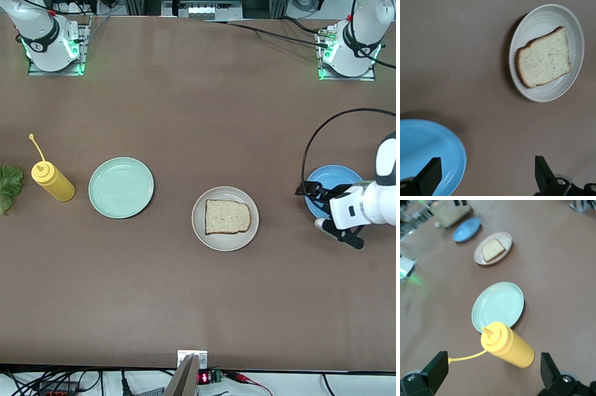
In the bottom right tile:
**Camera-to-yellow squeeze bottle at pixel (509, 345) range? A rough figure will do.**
30 cm.

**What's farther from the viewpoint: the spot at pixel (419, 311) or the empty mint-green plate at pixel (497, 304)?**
The spot at pixel (419, 311).

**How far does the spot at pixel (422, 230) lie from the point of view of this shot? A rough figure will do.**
147 cm.

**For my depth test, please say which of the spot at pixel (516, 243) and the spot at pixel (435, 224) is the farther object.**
The spot at pixel (435, 224).

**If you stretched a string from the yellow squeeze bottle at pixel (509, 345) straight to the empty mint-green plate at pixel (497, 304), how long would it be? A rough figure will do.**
27 cm.

